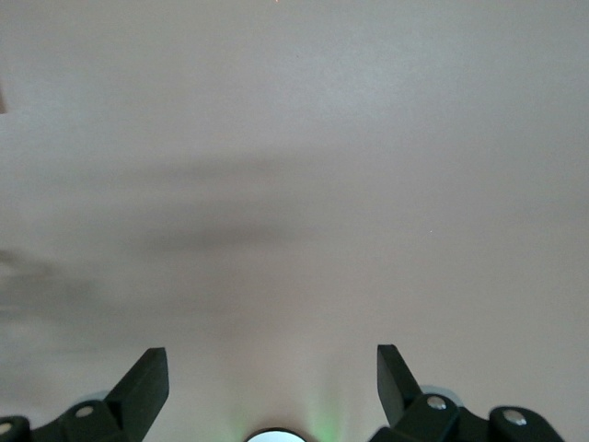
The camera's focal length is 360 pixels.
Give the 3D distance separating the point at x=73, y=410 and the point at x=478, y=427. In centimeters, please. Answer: Close to 11.8 cm.
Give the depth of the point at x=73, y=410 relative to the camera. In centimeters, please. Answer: 10.5 cm, roughly.
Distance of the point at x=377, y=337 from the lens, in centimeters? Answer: It's roughly 62.5 cm from the lens.
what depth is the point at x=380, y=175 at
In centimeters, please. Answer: I'd say 54.5 cm.
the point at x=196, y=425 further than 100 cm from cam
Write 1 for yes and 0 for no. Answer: 0
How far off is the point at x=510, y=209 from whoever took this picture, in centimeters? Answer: Maybe 55.9 cm.
